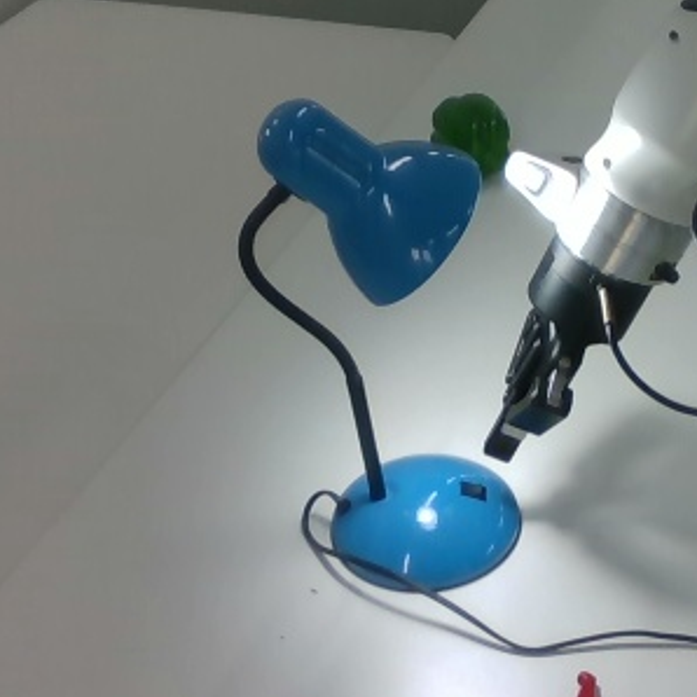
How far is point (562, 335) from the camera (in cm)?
93.1
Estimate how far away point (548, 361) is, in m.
0.939
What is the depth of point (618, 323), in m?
0.933
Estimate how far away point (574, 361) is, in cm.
94.0
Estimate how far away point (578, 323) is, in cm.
92.6
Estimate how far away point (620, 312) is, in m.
0.926
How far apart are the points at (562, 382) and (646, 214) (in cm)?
13.0
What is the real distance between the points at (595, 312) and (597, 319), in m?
0.006
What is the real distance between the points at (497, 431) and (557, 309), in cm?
12.1
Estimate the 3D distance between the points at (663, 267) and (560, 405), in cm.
11.2
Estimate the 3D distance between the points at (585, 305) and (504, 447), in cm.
13.9
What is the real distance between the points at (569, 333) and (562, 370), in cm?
2.8
